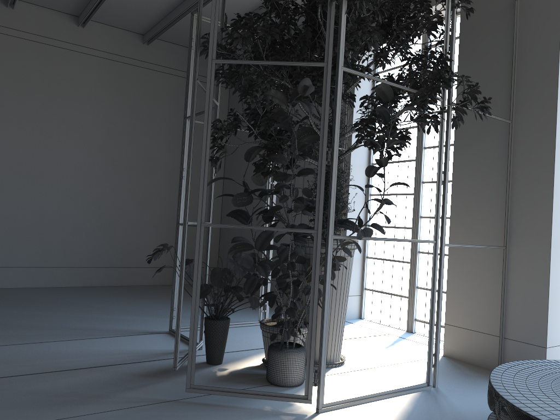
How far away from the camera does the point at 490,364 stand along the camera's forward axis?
14.4ft

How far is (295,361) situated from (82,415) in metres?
1.47

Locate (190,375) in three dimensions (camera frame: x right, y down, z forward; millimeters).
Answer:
(-588, 1086, 3172)

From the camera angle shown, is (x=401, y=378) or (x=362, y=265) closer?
(x=401, y=378)

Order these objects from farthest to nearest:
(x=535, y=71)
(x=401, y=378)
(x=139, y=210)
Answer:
(x=139, y=210) > (x=535, y=71) > (x=401, y=378)

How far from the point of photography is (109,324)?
17.3 feet

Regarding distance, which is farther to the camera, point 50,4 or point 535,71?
point 50,4

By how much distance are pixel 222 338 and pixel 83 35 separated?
6.07m

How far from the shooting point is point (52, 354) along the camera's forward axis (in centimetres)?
403

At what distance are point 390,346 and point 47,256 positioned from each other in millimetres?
5437

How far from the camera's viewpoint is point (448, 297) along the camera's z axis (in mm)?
4813

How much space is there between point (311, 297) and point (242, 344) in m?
1.87

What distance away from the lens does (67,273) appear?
772 centimetres

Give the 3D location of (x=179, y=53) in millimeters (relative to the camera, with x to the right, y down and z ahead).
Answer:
(-1813, -2821, 8763)

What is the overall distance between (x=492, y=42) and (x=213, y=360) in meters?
3.88

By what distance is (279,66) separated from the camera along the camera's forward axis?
3.82 meters

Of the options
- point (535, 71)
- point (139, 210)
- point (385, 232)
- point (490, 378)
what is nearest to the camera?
point (490, 378)

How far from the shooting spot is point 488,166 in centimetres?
456

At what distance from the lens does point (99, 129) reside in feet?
26.2

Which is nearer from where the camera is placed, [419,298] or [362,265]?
[419,298]

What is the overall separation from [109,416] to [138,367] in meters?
0.98

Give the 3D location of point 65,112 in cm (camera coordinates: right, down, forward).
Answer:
(-339, -155, 768)

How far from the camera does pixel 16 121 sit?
728 centimetres
